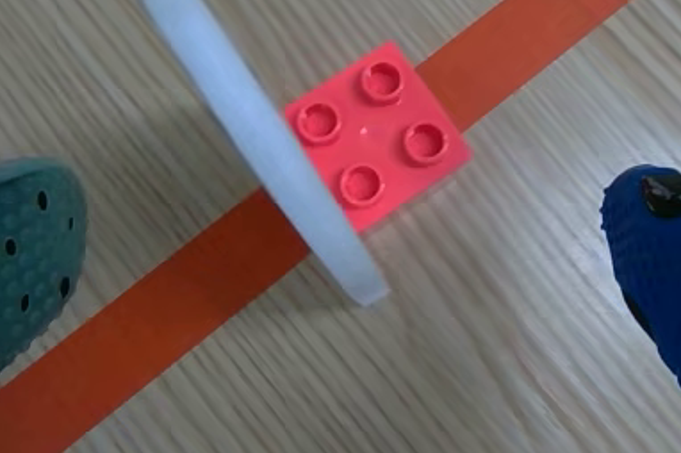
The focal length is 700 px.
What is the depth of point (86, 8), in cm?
17.5
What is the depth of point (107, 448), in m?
0.156
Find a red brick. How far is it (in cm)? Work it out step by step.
Location: (377, 136)
Edge pixels: (337, 75), (416, 194)
Apparent size = √((416 - 337)² + (194 - 75)²) = 143 px
Actual size ≈ 3.1 cm
Depth = focal length × actual size / apparent size = 700 × 3.1 / 143 = 15.2 cm
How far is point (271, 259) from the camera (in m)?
0.165
